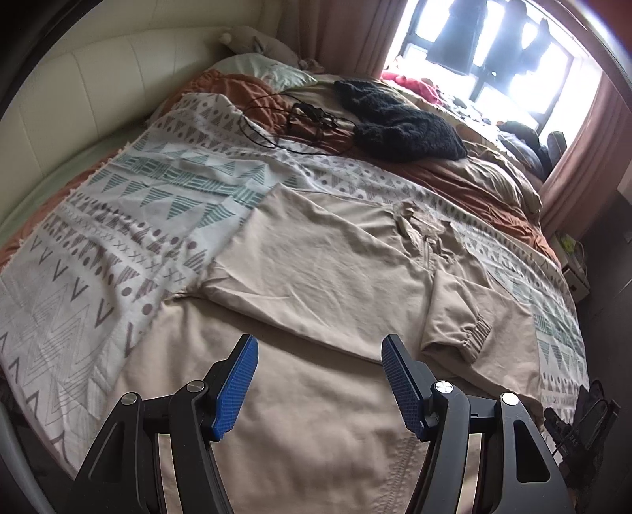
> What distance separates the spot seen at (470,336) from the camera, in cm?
30.2 cm
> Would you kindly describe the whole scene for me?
A beige garment is spread out on a bed with a patterned cover, and two black gripper fingers with blue pads reach in from the bottom of the view. Behind it are rumpled bedding, a dark bundle of fabric and some black cables. At the back, dark clothes hang in front of a bright window with pinkish curtains.
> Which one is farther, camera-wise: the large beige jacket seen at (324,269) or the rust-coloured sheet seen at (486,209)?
the rust-coloured sheet
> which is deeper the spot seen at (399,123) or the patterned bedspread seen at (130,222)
the spot seen at (399,123)
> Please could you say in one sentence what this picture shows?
The picture shows a robotic gripper facing a beige garment laid out on an untidy bed in a bedroom.
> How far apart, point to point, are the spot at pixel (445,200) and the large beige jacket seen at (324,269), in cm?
46.6 cm
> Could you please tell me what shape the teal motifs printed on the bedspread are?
Many of the teal motifs are triangles.
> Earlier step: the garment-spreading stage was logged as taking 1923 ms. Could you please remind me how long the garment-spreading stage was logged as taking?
It was logged as taking 1923 ms.
